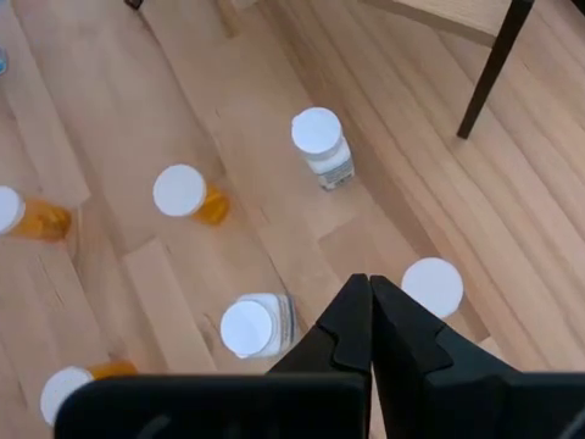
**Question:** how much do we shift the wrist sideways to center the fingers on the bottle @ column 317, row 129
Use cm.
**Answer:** left by 2.4 centimetres

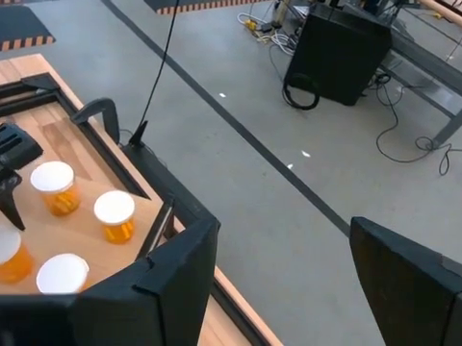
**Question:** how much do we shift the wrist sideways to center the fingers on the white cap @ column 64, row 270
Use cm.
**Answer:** left by 20.9 centimetres

